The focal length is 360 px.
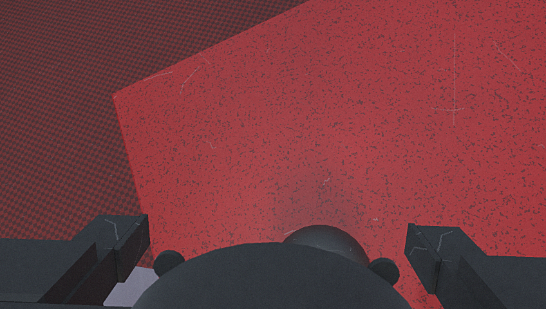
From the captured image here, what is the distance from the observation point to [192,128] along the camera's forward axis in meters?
0.291

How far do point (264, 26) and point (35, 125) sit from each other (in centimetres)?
115.7

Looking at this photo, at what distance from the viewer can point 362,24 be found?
0.976 feet

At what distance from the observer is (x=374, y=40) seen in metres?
0.289

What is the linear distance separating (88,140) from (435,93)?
1.097 metres

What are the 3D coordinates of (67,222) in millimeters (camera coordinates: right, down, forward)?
(-579, 192, 1028)

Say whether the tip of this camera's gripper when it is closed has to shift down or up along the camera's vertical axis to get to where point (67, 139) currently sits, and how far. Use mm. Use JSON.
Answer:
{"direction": "up", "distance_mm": 72}

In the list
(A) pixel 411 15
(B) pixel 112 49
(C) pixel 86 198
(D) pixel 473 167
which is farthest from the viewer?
(B) pixel 112 49

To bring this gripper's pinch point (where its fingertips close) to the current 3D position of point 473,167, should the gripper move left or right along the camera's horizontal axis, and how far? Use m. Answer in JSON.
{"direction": "right", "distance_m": 0.130}

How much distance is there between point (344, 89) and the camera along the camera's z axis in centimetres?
27.8

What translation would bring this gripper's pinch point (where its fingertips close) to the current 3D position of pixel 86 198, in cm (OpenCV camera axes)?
(-53.6, 10.2, 93.1)

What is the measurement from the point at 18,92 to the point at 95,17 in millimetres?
370

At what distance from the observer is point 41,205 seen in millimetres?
1065

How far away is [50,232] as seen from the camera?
1.027 metres

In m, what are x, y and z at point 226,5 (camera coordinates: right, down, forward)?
(-0.154, -0.499, 1.219)

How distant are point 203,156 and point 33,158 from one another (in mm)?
1102

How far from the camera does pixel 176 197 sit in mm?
272

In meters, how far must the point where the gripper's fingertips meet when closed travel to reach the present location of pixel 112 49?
1.311

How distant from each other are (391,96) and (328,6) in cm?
10.3

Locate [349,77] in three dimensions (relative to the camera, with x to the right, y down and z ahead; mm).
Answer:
(59, -59, 281)

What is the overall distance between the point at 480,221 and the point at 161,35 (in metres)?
1.203

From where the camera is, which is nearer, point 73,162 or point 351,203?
point 351,203

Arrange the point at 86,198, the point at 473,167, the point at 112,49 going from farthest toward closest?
the point at 112,49
the point at 86,198
the point at 473,167

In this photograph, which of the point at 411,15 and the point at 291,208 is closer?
the point at 291,208

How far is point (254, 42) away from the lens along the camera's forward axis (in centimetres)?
31.2

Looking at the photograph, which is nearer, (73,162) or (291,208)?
(291,208)

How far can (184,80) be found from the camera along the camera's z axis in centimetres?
31.1
